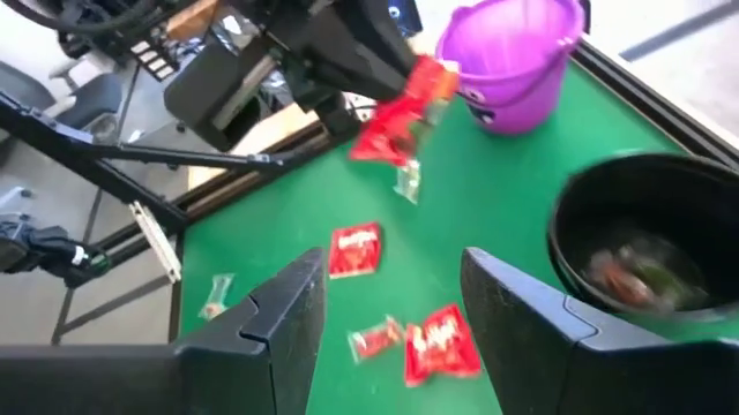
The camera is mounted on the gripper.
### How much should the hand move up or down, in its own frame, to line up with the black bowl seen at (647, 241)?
10.8 cm down

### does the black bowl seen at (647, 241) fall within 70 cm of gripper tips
Yes

